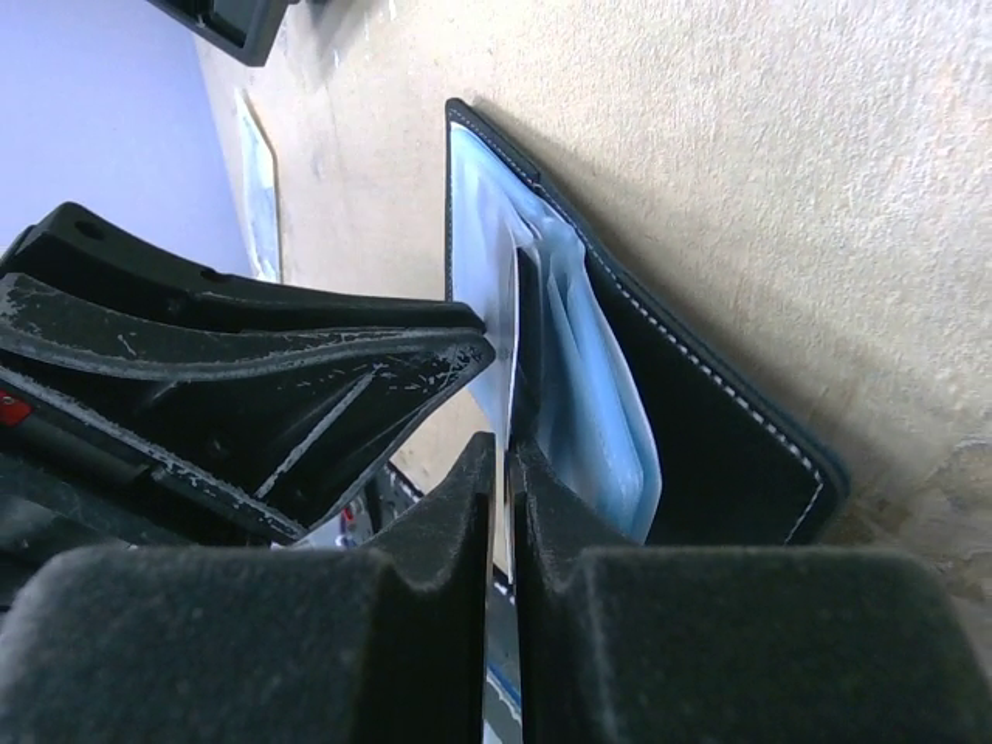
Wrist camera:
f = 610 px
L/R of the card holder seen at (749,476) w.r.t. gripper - right
